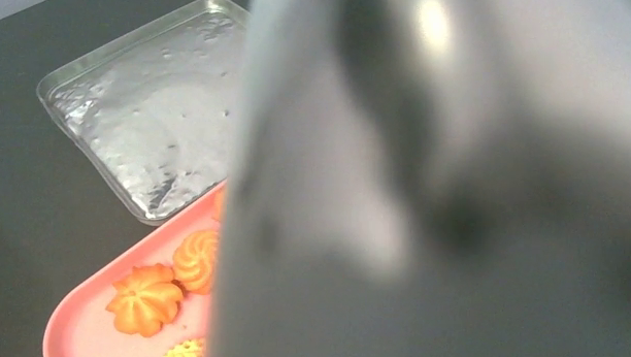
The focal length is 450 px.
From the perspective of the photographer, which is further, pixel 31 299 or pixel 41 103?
pixel 41 103

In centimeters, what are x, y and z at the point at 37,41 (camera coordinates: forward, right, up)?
(41.8, -25.2, 12.3)

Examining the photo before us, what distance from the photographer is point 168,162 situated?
1.075 ft

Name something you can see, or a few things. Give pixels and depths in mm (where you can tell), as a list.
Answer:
- blurred grey mass (516, 215)
- pink tray (98, 355): 246 mm

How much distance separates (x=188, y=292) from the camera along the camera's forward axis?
0.875ft

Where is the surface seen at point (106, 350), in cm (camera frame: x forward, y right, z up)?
(24.7, -11.7, -9.7)

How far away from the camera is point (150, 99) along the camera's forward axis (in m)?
0.365

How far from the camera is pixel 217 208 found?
0.289 m

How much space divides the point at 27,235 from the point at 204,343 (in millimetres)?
148

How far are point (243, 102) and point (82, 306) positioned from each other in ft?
0.606

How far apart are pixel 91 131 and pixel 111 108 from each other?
26 mm

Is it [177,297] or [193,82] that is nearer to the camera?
[177,297]

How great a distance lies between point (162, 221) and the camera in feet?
0.982

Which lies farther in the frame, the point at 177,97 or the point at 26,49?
the point at 26,49

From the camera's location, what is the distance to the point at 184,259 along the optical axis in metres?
0.267

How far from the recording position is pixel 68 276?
10.94 inches

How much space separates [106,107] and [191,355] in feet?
0.721

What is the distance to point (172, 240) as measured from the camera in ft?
0.933
